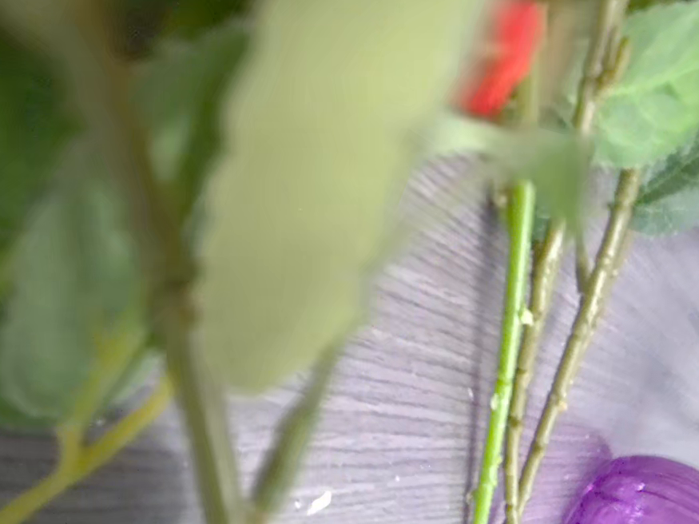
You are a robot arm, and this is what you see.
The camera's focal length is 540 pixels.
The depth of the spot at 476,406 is 175 mm.
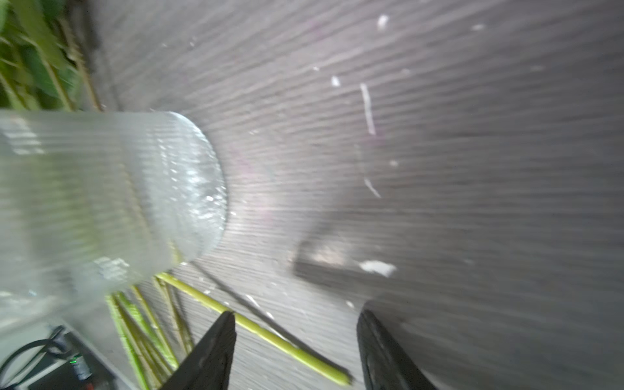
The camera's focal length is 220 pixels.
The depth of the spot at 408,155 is 75 mm.
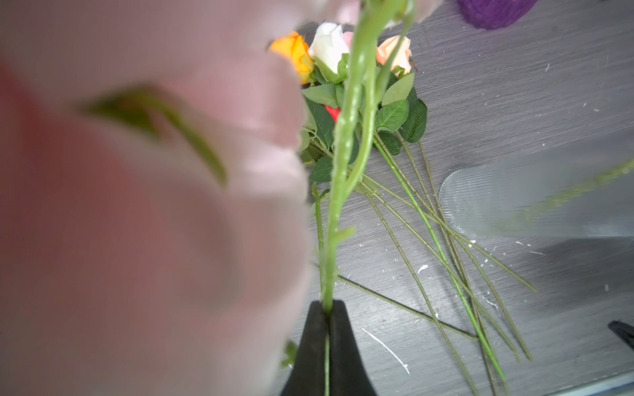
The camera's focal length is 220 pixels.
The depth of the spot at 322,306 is 87 mm.
